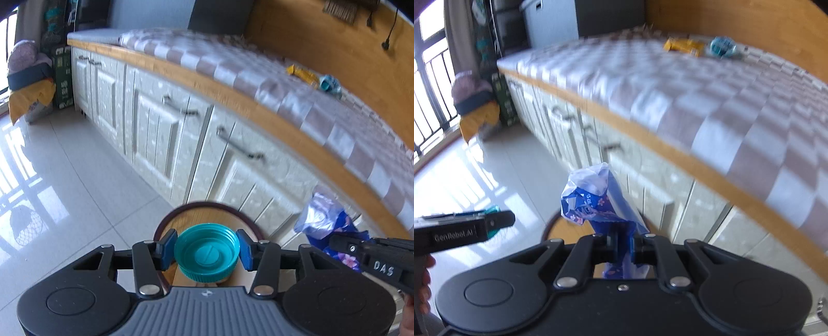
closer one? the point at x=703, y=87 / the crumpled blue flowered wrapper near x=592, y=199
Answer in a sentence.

Pretty sure it's the crumpled blue flowered wrapper near x=592, y=199.

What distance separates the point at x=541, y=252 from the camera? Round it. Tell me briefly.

Around 8 cm.

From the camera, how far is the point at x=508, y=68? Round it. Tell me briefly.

Around 64 cm.

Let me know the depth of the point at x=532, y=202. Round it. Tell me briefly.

Estimated at 80 cm.

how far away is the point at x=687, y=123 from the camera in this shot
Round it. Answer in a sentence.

It's 17 cm away.

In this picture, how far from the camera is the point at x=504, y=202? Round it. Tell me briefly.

Close to 80 cm.

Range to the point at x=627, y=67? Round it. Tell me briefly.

28 cm.

